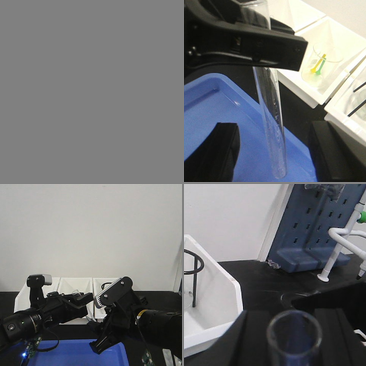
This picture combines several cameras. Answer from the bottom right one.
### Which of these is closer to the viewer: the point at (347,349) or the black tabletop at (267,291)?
The point at (347,349).

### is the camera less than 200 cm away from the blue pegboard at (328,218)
Yes.

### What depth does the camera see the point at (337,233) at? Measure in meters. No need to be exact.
0.73 m.

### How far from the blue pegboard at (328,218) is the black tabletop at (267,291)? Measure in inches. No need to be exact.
16 in.

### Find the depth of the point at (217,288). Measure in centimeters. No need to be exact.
46 cm.

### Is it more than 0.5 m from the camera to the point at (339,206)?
Yes.

